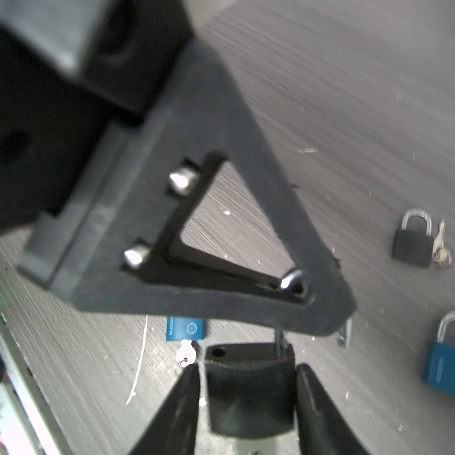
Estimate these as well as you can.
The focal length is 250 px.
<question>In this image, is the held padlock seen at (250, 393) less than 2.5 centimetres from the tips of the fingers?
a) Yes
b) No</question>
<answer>a</answer>
